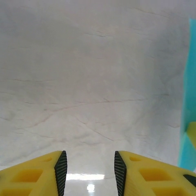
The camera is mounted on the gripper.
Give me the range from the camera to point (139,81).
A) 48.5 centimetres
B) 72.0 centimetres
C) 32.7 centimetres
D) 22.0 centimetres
D) 22.0 centimetres
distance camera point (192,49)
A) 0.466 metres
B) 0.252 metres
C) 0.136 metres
B) 0.252 metres
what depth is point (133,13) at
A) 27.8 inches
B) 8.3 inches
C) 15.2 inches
B) 8.3 inches
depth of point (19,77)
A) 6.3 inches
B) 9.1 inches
A) 6.3 inches
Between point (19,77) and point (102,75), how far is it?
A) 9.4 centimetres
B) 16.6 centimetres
A) 9.4 centimetres
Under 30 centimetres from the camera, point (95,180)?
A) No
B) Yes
B) Yes
